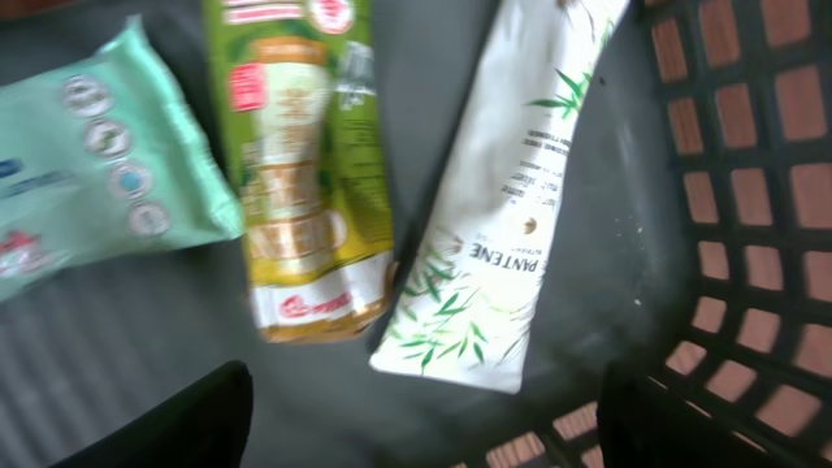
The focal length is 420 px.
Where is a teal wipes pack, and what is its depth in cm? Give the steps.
Position in the image: (113, 189)
Edge pixels: (70, 65), (120, 254)
Span in pixels = sqrt((120 - 70)^2 + (254 - 65)^2) = 196 px
Real span ≈ 6.7 cm
Distance from the camera = focal length * real span / span in pixels = 420 * 6.7 / 196 = 14.4 cm
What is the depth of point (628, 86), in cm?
21.2
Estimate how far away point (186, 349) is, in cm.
18.6
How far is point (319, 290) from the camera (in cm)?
15.4
